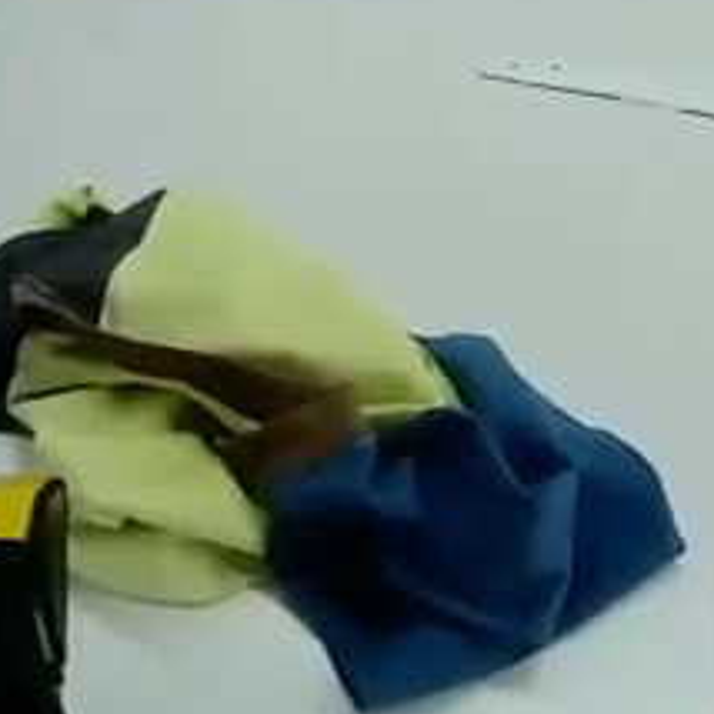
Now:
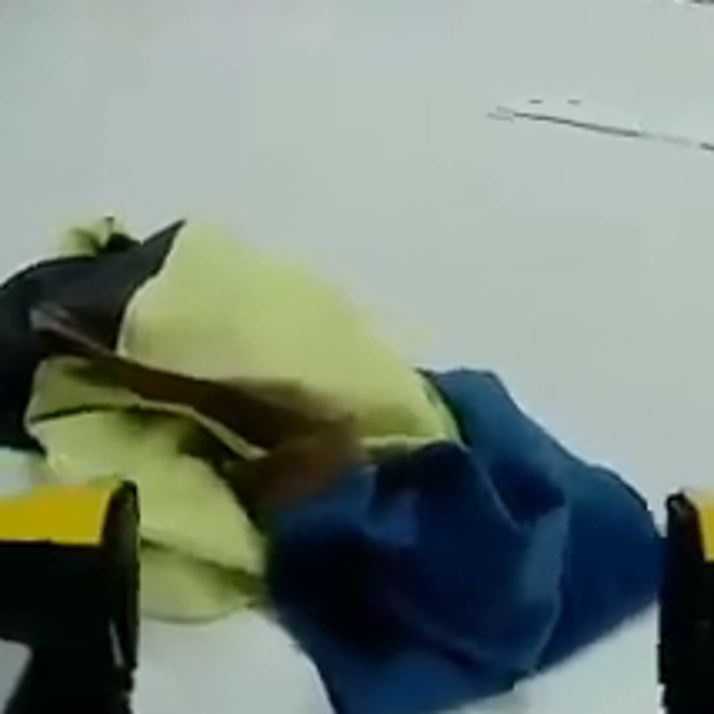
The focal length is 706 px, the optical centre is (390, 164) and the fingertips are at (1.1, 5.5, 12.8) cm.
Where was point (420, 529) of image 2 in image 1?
[422, 498]
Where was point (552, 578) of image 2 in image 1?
[563, 545]
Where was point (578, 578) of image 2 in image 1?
[587, 544]
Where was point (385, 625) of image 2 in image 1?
[393, 600]
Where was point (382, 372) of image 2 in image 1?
[376, 338]
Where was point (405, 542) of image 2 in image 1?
[408, 512]
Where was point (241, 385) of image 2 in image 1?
[233, 356]
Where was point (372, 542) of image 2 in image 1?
[378, 514]
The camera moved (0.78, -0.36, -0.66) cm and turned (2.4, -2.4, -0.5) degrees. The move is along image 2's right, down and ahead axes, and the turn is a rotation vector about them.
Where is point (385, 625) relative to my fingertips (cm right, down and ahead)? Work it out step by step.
Match in image 1: (393, 600)
Lens distortion: significant, but it mostly cancels in the depth
Corrected for the turn = (393, 600) rotated by (-2.4, 2.4, 0.5) degrees = (419, 643)
Disparity in x = 419 - 385 = 34 px
Pixels from centre = 419 - 390 = 29 px
Depth = (focal length * move right - pixels from centre * move ahead) / disparity = (706 * 0.78 - 29 * (-0.66)) / 34 = (550.68 - (-19.14)) / 34 = 569.82 / 34 = 16.8 cm
Right of the camera ≈ -0.1 cm
Down from the camera ≈ 13.0 cm
Offset = (right, down, depth) - fingertips = (-0.1, 13.0, 16.8) - (1.1, 5.5, 12.8) = (-1.2, 7.5, 4.0) cm
Between the fingers? no
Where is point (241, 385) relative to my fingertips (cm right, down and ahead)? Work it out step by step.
Match in image 1: (233, 356)
Lens distortion: small
Corrected for the turn = (233, 356) rotated by (-2.4, 2.4, 0.5) degrees = (260, 385)
Disparity in x = 260 - 241 = 19 px
Pixels from centre = 260 - 390 = -130 px
Depth = (focal length * move right - pixels from centre * move ahead) / disparity = (706 * 0.78 - (-130) * (-0.66)) / 19 = (550.68 - 85.8) / 19 = 464.88 / 19 = 24.5 cm
Right of the camera ≈ -5.4 cm
Down from the camera ≈ 8.1 cm
Offset = (right, down, depth) - fingertips = (-5.4, 8.1, 24.5) - (1.1, 5.5, 12.8) = (-6.5, 2.6, 11.7) cm
Between the fingers? no
